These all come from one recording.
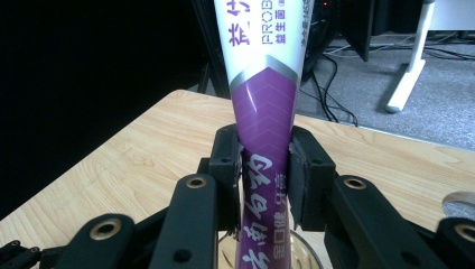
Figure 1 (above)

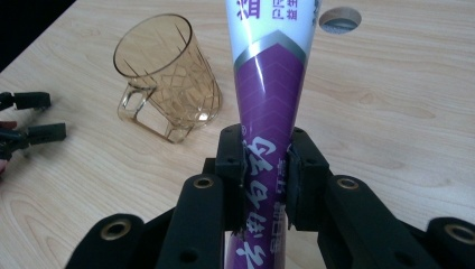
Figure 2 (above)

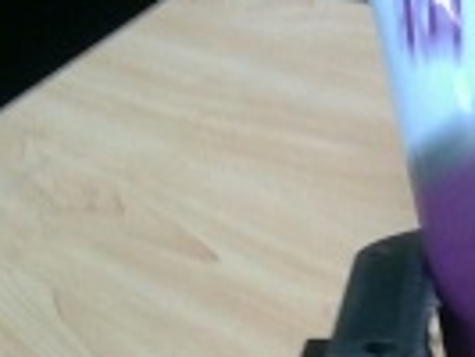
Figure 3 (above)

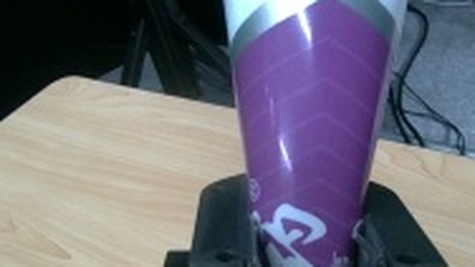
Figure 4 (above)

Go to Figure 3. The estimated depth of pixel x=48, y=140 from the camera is 0.476 metres.
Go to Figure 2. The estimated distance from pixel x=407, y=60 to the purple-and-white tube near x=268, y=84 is 0.253 metres.
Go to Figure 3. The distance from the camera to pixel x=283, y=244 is 0.336 metres.
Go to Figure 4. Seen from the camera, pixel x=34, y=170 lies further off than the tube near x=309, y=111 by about 0.421 metres.
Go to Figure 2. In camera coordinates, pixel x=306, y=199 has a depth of 0.078 metres.
